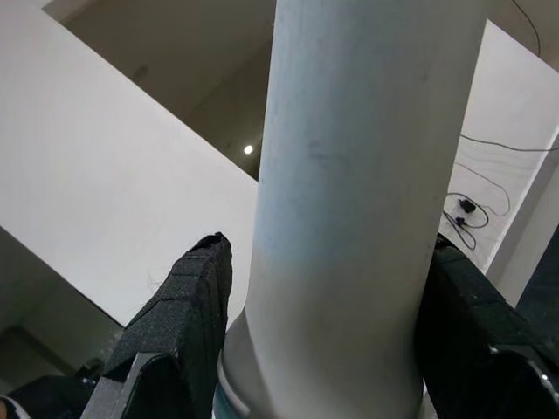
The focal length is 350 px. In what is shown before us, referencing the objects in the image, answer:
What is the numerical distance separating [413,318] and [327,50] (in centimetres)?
5.6

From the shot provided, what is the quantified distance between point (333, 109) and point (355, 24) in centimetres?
1.3

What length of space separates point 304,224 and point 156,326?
0.032 meters

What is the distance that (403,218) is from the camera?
6.4cm

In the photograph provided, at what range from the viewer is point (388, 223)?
6.3cm

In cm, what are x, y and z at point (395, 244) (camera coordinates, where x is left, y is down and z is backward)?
(-2.1, 0.7, -6.5)

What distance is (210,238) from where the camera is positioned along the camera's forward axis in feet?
0.298

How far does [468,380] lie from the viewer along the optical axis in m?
0.064

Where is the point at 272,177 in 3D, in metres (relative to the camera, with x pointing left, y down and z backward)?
(0.001, -0.006, -0.069)

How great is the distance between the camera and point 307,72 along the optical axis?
61mm

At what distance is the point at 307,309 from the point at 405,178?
0.100ft

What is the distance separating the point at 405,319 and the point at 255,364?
33 mm

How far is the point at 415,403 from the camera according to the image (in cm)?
7.8

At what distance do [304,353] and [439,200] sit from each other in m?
0.040

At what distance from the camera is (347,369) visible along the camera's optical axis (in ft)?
0.232

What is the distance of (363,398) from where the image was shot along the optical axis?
73 mm

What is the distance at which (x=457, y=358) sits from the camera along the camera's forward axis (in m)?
0.067

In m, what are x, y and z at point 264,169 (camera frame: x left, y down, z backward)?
(0.003, -0.008, -0.073)
